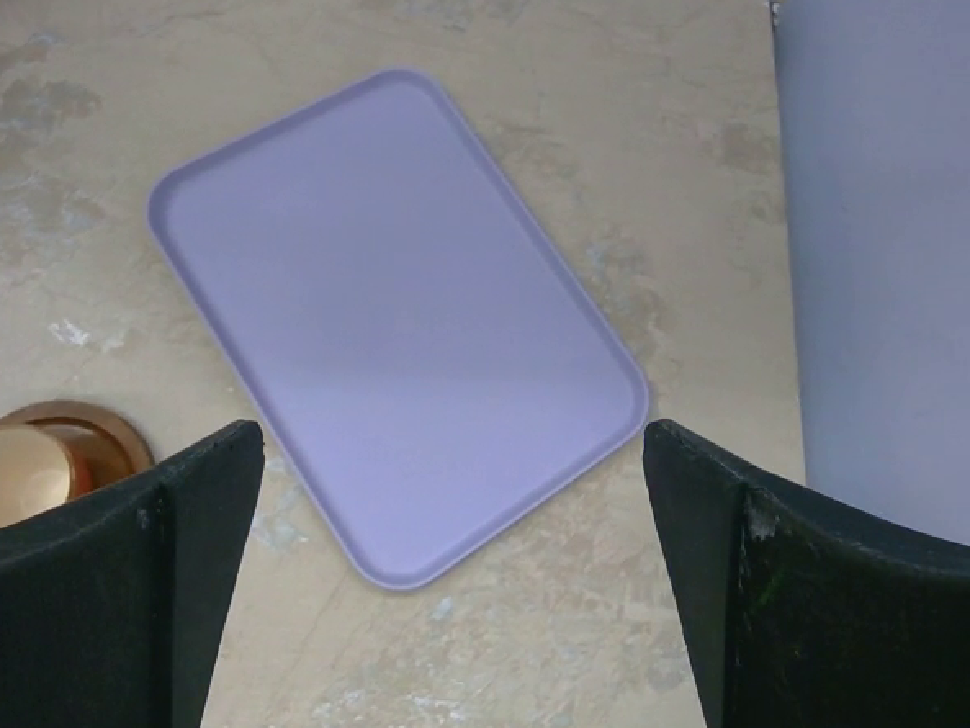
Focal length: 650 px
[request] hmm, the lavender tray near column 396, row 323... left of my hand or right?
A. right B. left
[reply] B
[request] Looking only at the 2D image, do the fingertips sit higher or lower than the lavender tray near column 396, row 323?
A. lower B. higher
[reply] A
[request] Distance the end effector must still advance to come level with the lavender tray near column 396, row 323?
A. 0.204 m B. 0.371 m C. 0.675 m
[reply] A
